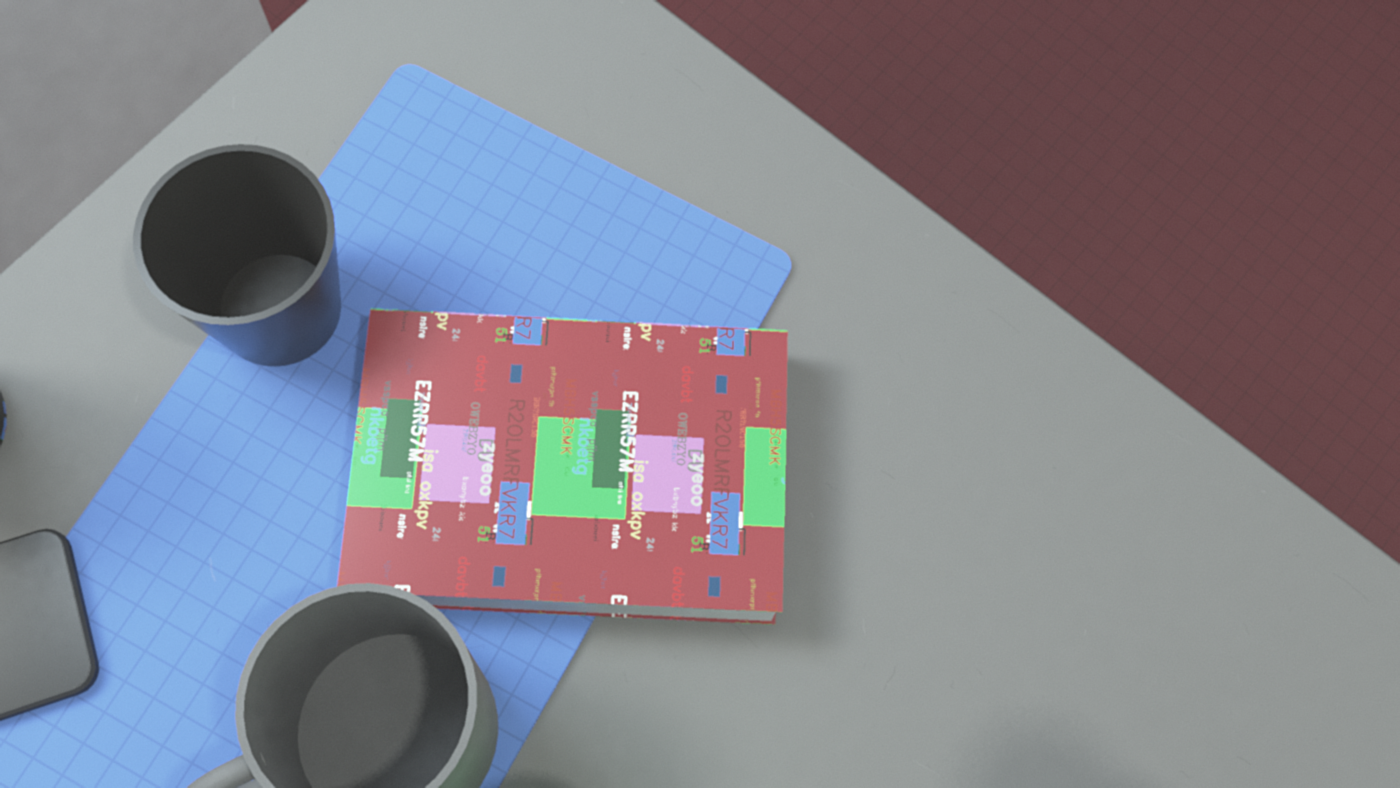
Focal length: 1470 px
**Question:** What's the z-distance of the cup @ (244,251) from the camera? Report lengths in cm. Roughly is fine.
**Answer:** 67cm.

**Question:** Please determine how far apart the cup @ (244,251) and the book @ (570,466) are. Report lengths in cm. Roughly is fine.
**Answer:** 19cm.

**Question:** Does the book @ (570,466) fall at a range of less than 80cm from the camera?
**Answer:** Yes.

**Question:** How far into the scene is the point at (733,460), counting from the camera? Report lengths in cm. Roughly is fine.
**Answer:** 63cm.

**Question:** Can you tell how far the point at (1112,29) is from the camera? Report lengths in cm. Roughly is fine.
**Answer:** 184cm.

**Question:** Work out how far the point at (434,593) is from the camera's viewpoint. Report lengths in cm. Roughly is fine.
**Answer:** 61cm.

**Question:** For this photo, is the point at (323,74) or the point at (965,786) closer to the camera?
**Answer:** The point at (965,786).

